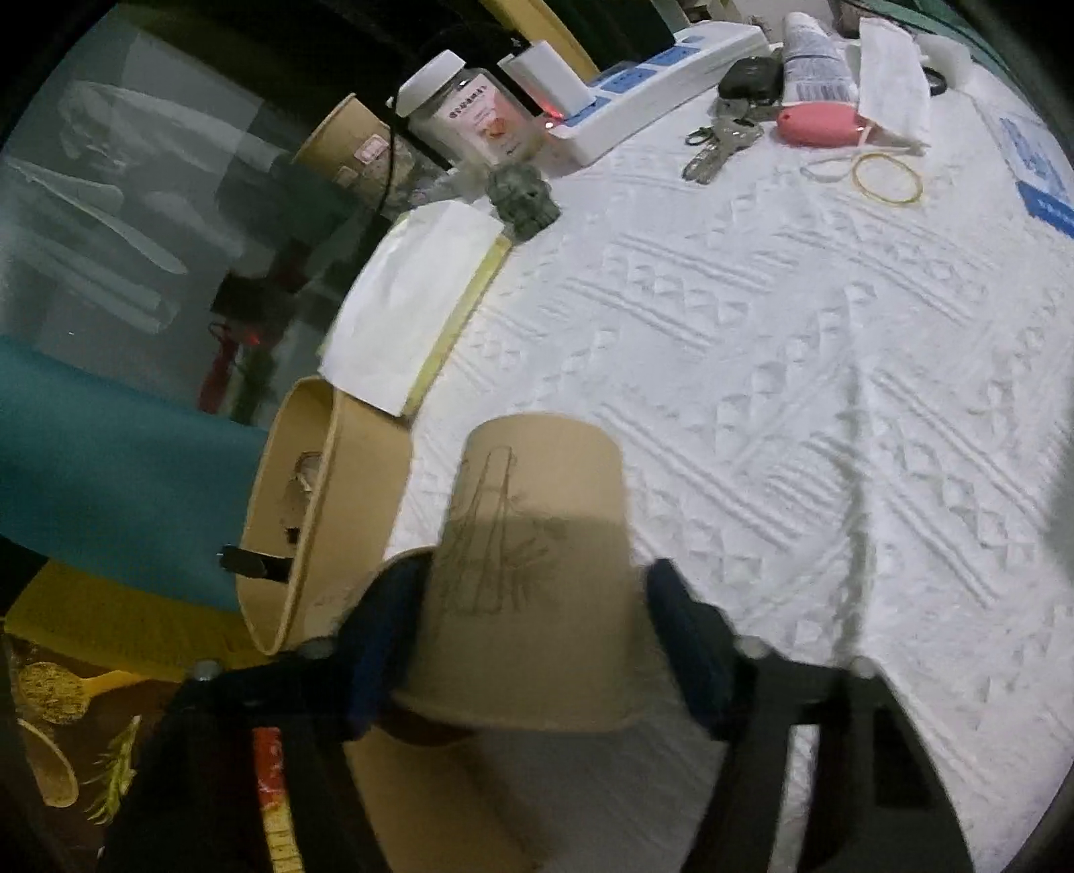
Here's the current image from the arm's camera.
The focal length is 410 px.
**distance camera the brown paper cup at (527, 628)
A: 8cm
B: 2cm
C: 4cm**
A

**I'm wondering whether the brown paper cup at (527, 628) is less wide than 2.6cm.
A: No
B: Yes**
A

